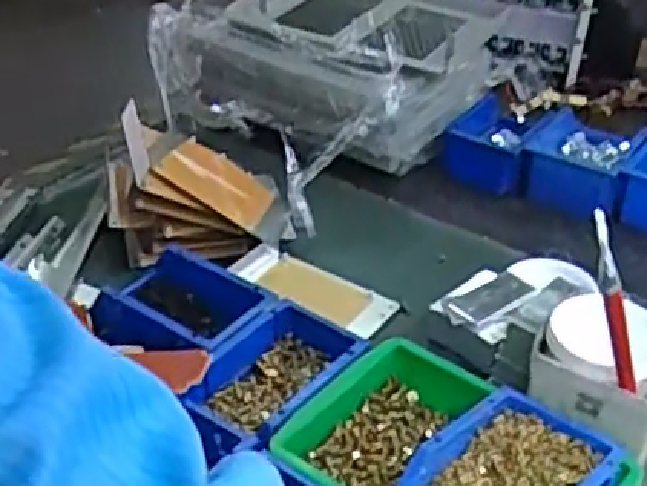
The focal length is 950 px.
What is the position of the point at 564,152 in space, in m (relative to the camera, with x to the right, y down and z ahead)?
(0.292, -0.109, 1.159)

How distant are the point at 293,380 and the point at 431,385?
0.395 feet

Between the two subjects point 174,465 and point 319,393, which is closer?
point 174,465

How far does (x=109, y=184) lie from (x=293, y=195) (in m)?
0.196

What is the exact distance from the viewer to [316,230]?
3.481ft

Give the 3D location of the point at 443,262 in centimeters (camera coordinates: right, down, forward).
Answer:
(13.1, 2.2, 104.1)

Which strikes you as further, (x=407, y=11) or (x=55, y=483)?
(x=407, y=11)

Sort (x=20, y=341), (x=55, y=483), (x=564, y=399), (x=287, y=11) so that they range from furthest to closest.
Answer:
(x=287, y=11) → (x=564, y=399) → (x=20, y=341) → (x=55, y=483)

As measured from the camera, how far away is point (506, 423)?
2.421ft

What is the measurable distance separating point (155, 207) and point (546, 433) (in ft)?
1.475

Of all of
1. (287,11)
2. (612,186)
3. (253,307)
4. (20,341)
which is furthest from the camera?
(287,11)

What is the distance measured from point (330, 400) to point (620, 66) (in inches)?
30.25

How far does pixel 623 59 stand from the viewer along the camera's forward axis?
4.299 feet

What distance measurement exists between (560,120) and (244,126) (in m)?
0.395

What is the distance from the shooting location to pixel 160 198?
0.960m

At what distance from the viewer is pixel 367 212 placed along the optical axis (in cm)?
110.6

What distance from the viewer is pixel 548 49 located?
133.9 cm

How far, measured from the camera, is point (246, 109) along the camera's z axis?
1.172 m

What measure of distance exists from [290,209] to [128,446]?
79.6 cm

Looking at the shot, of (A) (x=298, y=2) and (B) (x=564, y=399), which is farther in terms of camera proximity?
(A) (x=298, y=2)

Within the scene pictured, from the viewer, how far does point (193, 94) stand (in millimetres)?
1144

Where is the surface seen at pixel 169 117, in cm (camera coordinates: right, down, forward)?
(-18.7, -15.3, 115.9)

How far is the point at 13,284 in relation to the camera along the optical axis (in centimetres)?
27.1
